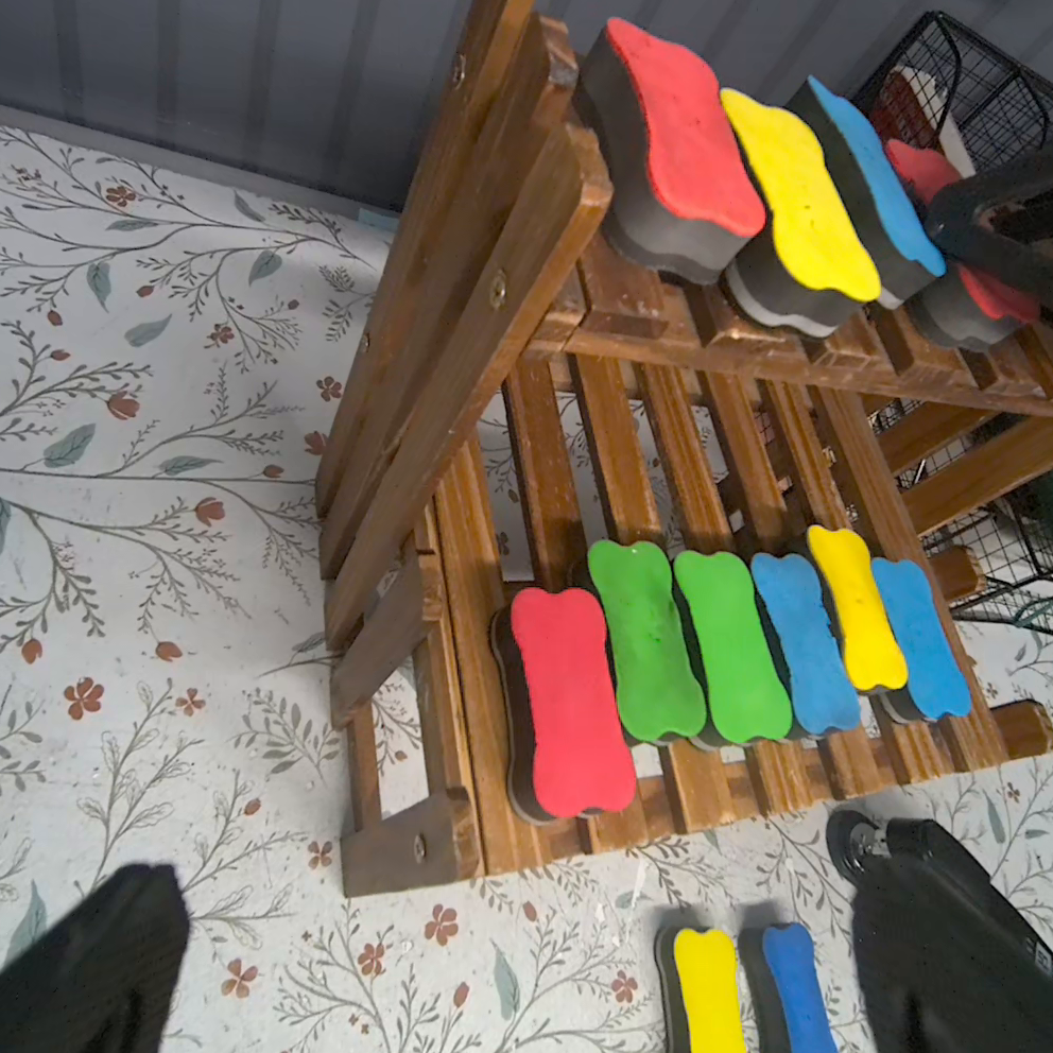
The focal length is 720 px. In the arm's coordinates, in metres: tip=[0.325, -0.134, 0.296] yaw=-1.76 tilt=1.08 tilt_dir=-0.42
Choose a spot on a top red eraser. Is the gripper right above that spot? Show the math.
Top red eraser: at (695, 158)
Spot straight below the gripper: (267, 952)
Offset right in the image ≈ 0.043 m
Offset up in the image ≈ 0.151 m
Image right, in the arm's axes = (cos(yaw), sin(yaw)) = (cos(-1.76), sin(-1.76)) = (-0.188, -0.982)
Image up, in the arm's axes = (-sin(yaw), cos(yaw)) = (0.982, -0.188)
Move = offset right · image right + offset up · image up = 0.043 · (-0.188, -0.982) + 0.151 · (0.982, -0.188) = (0.140, -0.071) m
Target = tip + move = (0.325, -0.134) + (0.140, -0.071) = (0.465, -0.205) m
Distance to move = √(0.140² + (-0.071)²) = 0.157 m
Lined up (within 0.02 m)? 0.157 ≥ 0.02, so no
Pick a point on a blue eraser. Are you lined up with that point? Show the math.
Blue eraser: at (788, 583)
Spot straight below the gripper: (267, 952)
Offset right in the image ≈ 0.170 m
Offset up in the image ≈ 0.119 m
Image right, in the arm's axes = (cos(yaw), sin(yaw)) = (cos(-1.76), sin(-1.76)) = (-0.188, -0.982)
Image up, in the arm's axes = (-sin(yaw), cos(yaw)) = (0.982, -0.188)
Move = offset right · image right + offset up · image up = 0.170 · (-0.188, -0.982) + 0.119 · (0.982, -0.188) = (0.085, -0.189) m
Target = tip + move = (0.325, -0.134) + (0.085, -0.189) = (0.410, -0.323) m
Distance to move = √(0.085² + (-0.189)²) = 0.207 m
Lined up (within 0.02 m)? 0.207 ≥ 0.02, so no
